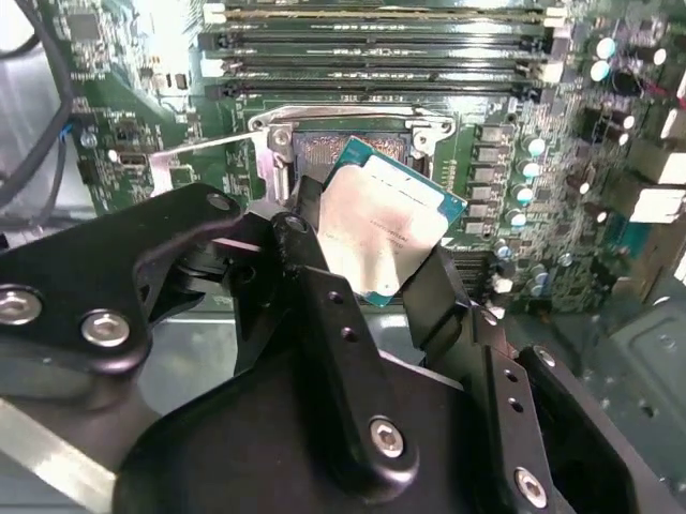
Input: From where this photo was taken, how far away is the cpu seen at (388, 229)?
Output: Roughly 14.7 centimeters.
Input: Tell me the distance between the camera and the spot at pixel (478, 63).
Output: I'd estimate 19.6 centimeters.
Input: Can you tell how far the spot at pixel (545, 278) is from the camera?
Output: Depth: 25.3 centimeters.
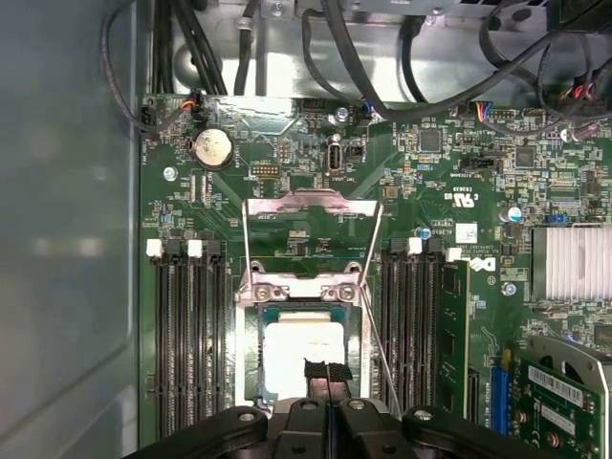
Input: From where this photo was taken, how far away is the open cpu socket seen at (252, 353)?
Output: Roughly 21.1 centimeters.
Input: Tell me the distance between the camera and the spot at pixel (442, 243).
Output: I'd estimate 20.2 centimeters.
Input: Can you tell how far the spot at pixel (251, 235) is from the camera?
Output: Depth: 21.3 centimeters.
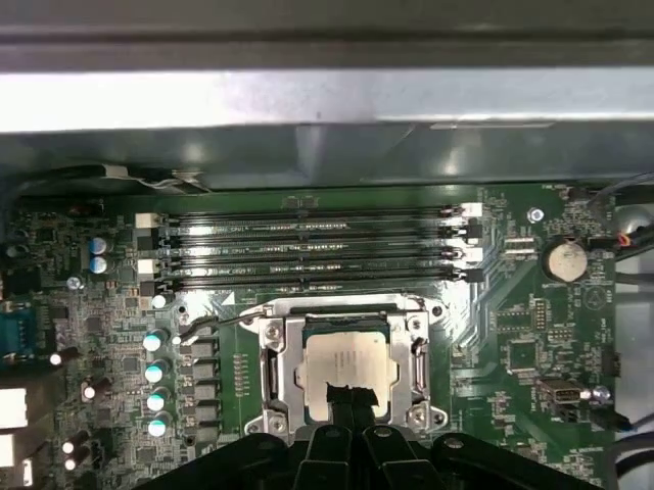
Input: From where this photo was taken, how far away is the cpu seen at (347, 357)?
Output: Roughly 19.7 centimeters.
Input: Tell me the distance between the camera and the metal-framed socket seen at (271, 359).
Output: I'd estimate 19.9 centimeters.
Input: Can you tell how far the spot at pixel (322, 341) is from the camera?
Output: Depth: 19.6 centimeters.
